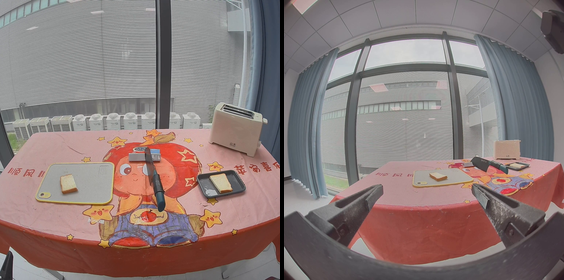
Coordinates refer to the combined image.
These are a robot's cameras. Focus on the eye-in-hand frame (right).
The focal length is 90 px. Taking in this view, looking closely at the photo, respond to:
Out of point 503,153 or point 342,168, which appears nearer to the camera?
point 503,153

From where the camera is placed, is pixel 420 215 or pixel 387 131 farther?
pixel 387 131

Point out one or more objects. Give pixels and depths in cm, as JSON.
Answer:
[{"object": "worktop", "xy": [395, 193], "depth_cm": 28.7}]

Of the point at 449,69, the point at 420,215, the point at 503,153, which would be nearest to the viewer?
the point at 420,215

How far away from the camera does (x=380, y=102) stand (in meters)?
1.21

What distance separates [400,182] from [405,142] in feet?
2.83

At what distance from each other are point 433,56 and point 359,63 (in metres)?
1.20

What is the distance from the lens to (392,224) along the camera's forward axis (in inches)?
7.86

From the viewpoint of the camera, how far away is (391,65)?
3.935 feet

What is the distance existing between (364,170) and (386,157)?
0.41 metres

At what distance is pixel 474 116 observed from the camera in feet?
3.91

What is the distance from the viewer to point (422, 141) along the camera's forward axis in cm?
121.1

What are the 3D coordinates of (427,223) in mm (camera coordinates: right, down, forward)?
(10, 218, 203)

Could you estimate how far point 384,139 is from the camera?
1208 mm

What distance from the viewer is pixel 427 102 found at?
3.974 ft

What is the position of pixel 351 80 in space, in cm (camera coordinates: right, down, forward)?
(-109.3, -89.5, 107.8)

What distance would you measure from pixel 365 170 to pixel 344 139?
56.4 centimetres

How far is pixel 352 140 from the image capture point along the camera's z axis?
1.16 meters
